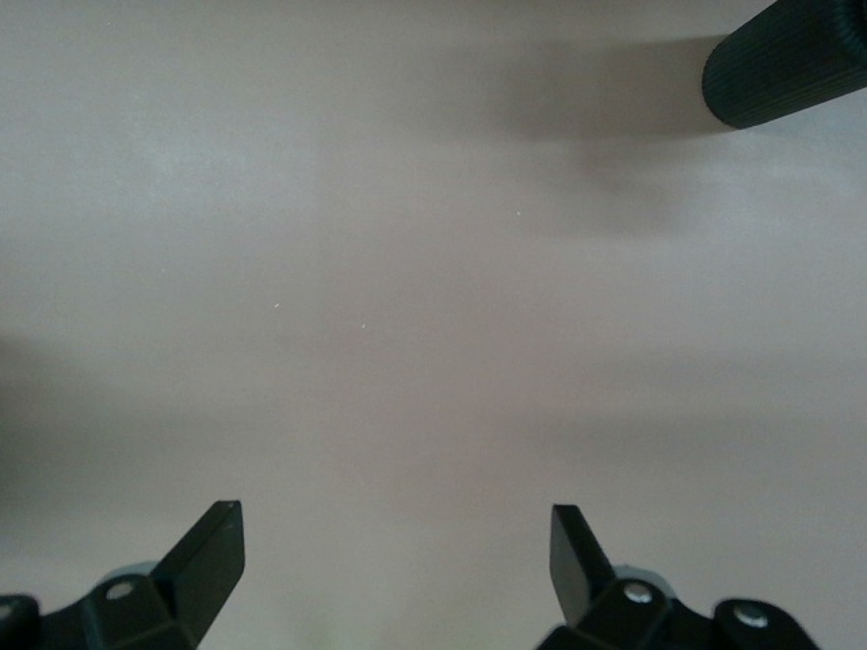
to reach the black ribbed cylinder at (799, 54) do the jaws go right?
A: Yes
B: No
A
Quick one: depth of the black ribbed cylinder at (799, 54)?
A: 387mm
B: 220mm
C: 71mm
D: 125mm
A
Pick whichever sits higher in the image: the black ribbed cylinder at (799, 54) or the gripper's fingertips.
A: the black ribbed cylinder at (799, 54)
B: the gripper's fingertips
A
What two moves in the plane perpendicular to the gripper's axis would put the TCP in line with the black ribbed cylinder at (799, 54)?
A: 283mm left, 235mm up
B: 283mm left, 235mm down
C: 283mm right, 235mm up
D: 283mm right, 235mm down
C
